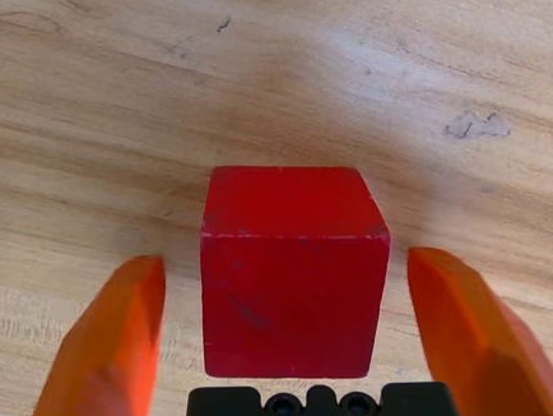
which is nearer, the red cube near (289, 296) or the point at (142, 170)

the red cube near (289, 296)

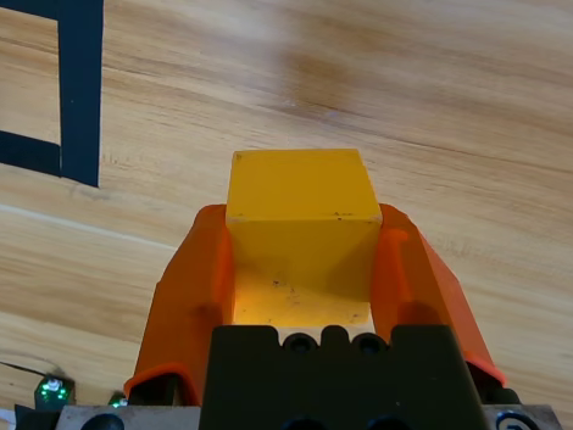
which is nearer, the point at (298, 403) or the yellow cube near (300, 233)

the point at (298, 403)

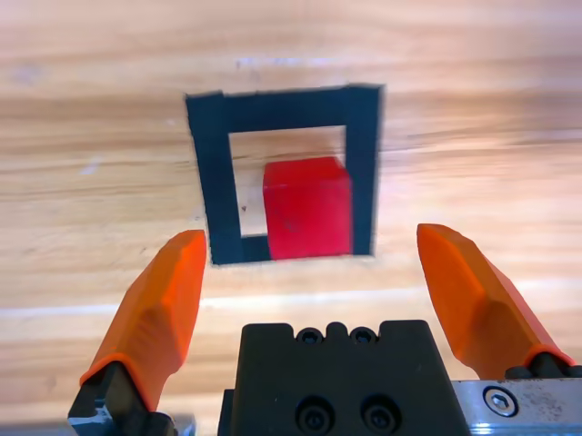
which is nearer, the red cube near (308, 219) or the point at (415, 387)

the point at (415, 387)

